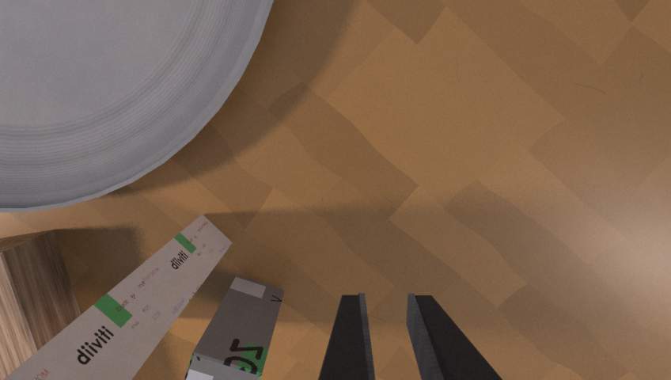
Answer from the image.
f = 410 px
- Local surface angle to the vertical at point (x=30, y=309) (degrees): 0
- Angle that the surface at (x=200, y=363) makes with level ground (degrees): 0
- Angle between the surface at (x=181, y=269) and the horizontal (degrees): 90
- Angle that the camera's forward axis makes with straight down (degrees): 12
